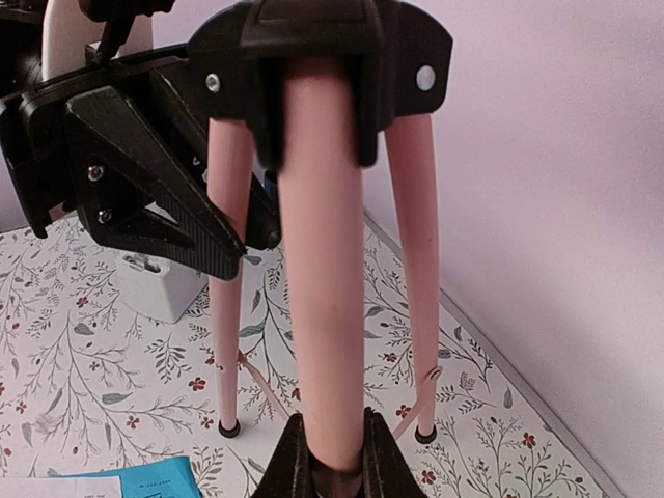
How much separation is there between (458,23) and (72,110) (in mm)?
491

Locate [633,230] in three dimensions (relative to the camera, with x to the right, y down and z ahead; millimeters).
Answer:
(292, -16, 258)

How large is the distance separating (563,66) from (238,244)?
1.268 feet

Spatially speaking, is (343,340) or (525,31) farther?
(525,31)

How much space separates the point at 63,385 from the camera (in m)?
0.282

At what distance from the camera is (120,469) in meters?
0.232

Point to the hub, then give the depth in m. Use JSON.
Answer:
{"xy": [321, 52], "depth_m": 0.044}

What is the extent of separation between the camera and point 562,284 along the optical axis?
34.4 centimetres

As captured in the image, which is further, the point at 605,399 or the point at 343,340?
the point at 605,399

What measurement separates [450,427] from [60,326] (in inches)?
18.29

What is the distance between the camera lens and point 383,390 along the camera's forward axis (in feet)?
1.136

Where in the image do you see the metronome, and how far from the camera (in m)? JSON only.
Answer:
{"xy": [161, 285], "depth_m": 0.351}

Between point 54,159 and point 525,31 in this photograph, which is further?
point 525,31

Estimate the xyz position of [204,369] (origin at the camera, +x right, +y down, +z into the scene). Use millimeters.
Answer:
(-135, 129, 338)

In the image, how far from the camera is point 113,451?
0.244 meters

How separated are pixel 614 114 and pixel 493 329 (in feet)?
0.996

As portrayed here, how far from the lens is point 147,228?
108 mm

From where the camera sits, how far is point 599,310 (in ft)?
0.989

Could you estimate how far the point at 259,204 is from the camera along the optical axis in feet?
0.317
